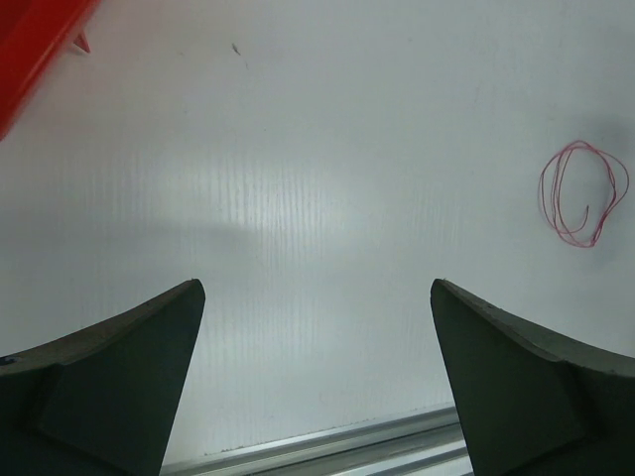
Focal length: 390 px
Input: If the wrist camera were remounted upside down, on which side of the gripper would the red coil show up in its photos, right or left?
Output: Left
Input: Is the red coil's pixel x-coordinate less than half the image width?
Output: No
